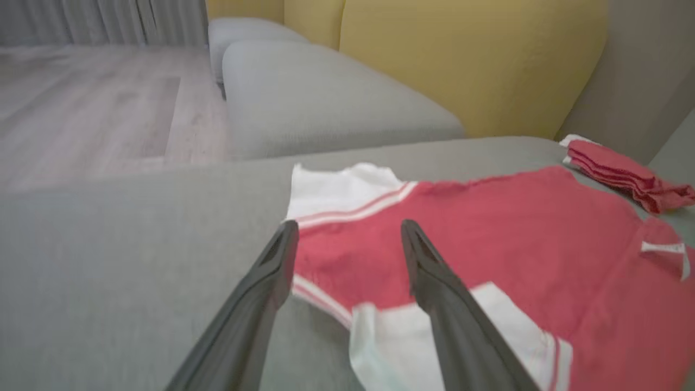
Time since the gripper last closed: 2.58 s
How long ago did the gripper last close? 2.58 s
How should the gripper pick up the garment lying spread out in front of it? Pinch a fold and lift gently
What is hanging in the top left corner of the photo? A grey curtain
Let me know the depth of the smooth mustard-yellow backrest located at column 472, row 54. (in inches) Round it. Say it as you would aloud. twenty-seven inches
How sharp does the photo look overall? It looks soft and slightly blurry.
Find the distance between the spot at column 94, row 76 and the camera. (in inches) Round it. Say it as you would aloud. sixty-five inches
